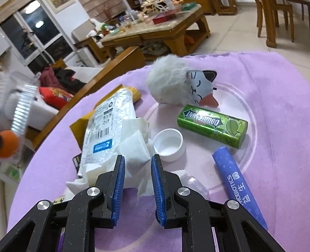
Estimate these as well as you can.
Q: Who is nearer to the camera, the fluffy cat toy at x=177, y=83 or the blue tube at x=239, y=183? Reply in plain English.
A: The blue tube is nearer.
Q: Who is nearer to the camera, the white cap at x=167, y=144 or the spot at x=175, y=37? Reply in plain English.
A: The white cap at x=167, y=144 is nearer.
Q: Who is nearer to the camera, the silver barcode-labelled packet at x=106, y=128 or the yellow wrapper at x=80, y=128? Reply in plain English.
A: The silver barcode-labelled packet is nearer.
